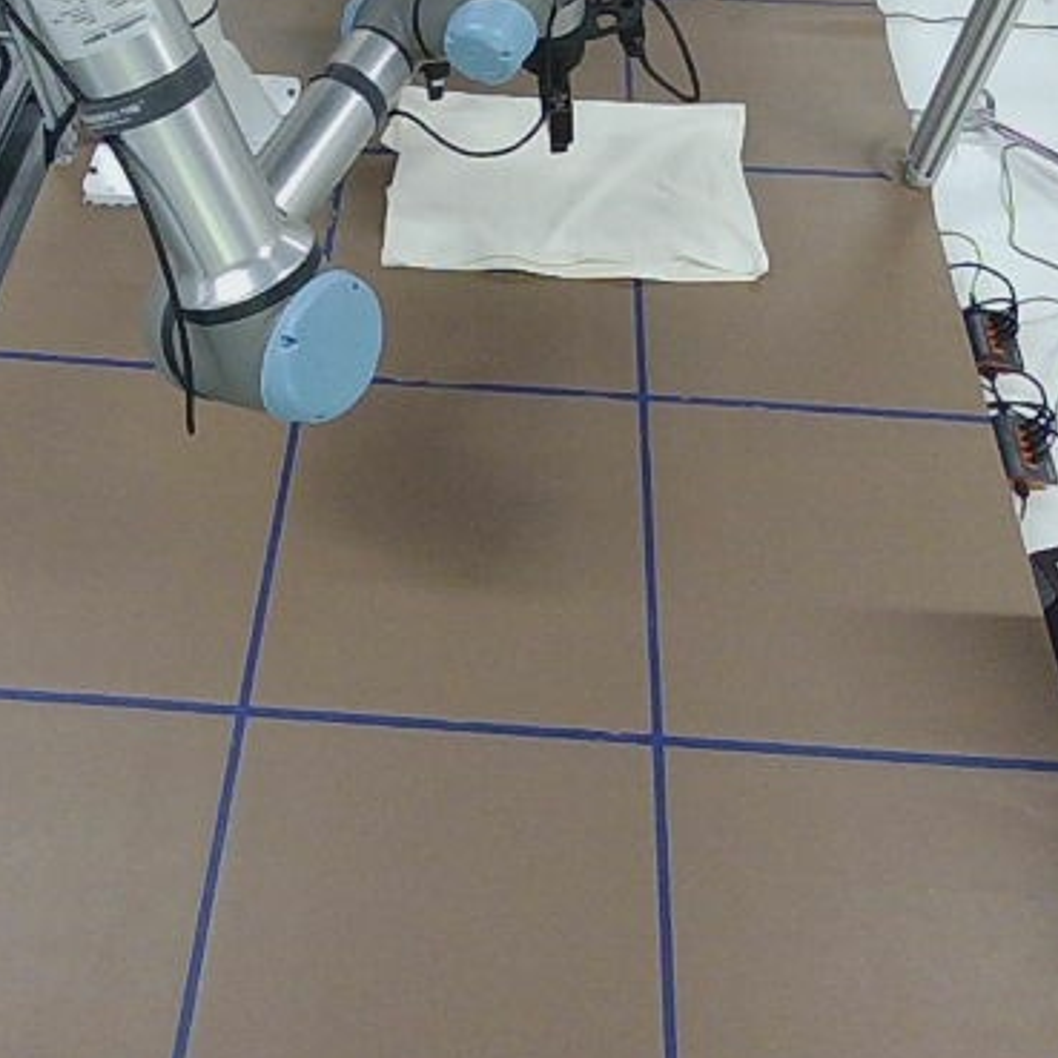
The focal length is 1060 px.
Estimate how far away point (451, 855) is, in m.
0.944
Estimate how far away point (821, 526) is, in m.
1.141
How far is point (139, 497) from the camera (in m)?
1.153
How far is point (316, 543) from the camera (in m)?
1.122
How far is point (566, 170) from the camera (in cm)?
143.7
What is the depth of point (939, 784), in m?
0.979
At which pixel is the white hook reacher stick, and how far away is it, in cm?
(987, 113), 165.8 cm
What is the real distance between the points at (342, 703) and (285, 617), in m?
0.110
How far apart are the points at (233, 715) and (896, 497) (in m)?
0.737
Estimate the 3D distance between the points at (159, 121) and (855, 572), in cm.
82.4
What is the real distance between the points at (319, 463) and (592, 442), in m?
0.308
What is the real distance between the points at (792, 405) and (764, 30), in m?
0.719
